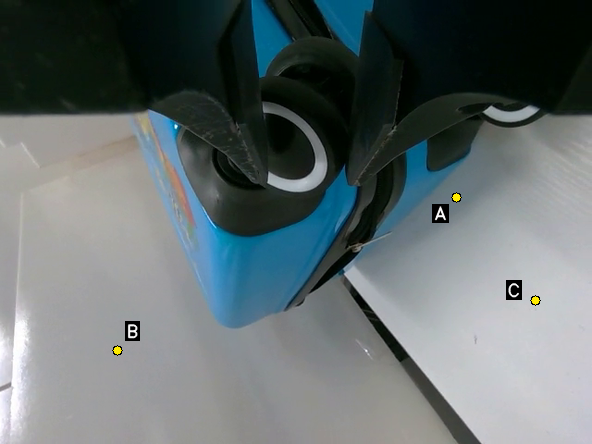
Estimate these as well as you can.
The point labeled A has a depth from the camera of 34 cm.
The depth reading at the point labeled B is 60 cm.
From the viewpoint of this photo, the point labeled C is 30 cm away.
